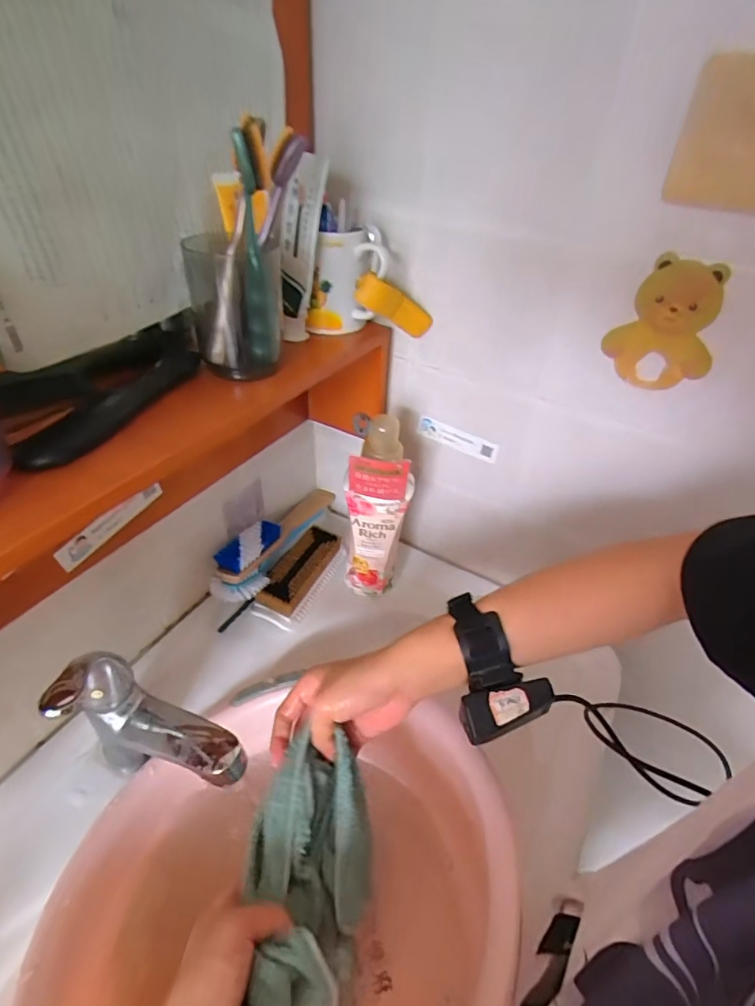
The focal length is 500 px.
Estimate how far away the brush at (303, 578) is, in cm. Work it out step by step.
Edge pixels: (330, 532), (269, 621)
Real size across the view ≈ 14.5 cm
Size in the image = √((330 - 269)² + (621 - 532)²) = 108 px
Depth = focal length × real size / size in the image = 500 × 14.5 / 108 = 67.1 cm
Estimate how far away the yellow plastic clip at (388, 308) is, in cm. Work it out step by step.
Edge pixels: (356, 283), (430, 328)
Real size across the view ≈ 8.9 cm
Size in the image = √((430 - 356)² + (328 - 283)²) = 87 px
Depth = focal length × real size / size in the image = 500 × 8.9 / 87 = 51.1 cm
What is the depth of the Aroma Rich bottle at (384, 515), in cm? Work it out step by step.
Edge pixels: (380, 415), (380, 593)
Real size across the view ≈ 21.8 cm
Size in the image = 593 - 415 = 178 px
Depth = focal length × real size / size in the image = 500 × 21.8 / 178 = 61.2 cm
